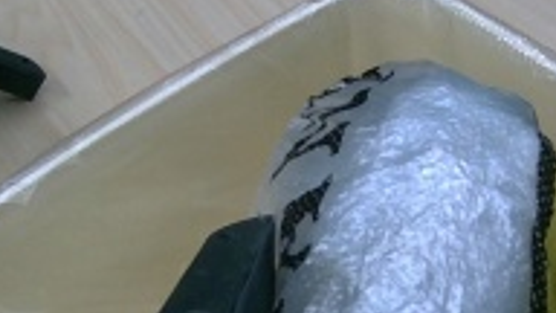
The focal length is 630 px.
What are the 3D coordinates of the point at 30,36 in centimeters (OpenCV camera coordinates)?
(-13.9, -6.7, 38.9)

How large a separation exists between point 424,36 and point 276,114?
45 mm

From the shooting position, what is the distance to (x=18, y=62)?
0.346m

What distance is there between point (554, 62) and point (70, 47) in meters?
0.301

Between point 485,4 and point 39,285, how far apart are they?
0.963 feet

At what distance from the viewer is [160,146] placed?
0.158 metres

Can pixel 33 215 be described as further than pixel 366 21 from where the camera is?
No

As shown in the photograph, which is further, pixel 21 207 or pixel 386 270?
pixel 21 207

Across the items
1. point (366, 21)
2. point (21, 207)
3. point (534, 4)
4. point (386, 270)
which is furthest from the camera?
point (534, 4)

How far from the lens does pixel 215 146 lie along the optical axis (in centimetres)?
17.0

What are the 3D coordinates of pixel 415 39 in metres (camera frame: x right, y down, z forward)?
(0.038, -0.032, 0.171)

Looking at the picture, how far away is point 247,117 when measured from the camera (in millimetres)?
170

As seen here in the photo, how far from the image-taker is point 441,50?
0.167m

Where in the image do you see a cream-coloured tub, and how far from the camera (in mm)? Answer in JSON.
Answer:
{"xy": [111, 186], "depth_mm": 155}

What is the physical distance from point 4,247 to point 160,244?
43mm

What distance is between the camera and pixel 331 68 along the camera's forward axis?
0.177m

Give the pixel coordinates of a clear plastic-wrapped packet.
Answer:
[401,311]

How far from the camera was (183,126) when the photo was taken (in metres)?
0.159

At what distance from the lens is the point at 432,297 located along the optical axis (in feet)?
0.235
